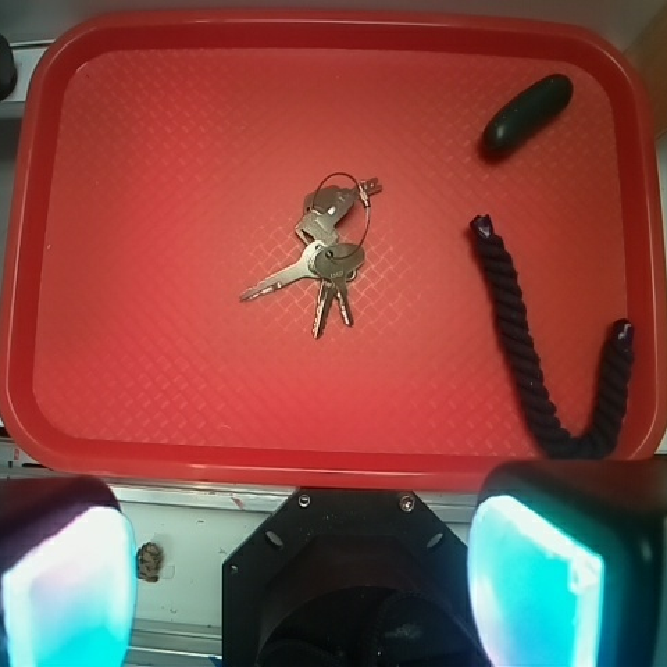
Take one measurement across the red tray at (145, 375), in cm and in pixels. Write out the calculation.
Physical size ~ 41.9 cm
Opposite edges: (8, 238), (662, 261)
Size in the image = sqrt((662 - 8)**2 + (261 - 238)**2) = 654 px
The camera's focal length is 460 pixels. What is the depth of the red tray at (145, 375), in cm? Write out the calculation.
Distance from the camera = focal length * physical size / size in the image = 460 * 41.9 / 654 = 29.5 cm
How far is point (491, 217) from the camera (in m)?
0.294
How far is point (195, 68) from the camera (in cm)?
30.6
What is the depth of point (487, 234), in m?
0.282
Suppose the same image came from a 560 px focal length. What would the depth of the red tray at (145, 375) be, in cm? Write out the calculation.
Distance from the camera = focal length * physical size / size in the image = 560 * 41.9 / 654 = 35.9 cm
